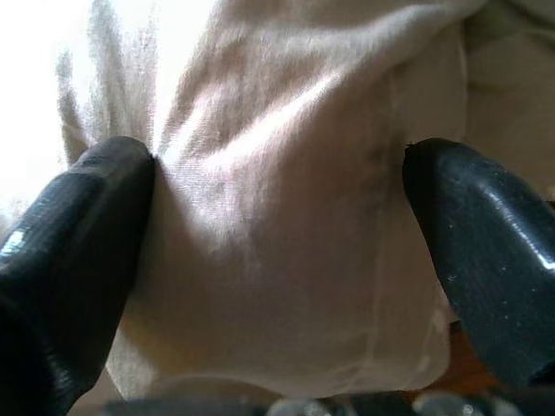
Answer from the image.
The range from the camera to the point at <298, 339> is 9.7cm.
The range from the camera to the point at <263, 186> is 8.2cm.
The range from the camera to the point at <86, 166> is 7.5cm.
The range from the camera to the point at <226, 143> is 8.5cm.
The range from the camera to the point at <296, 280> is 9.1cm.
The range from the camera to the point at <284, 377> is 10.0cm.
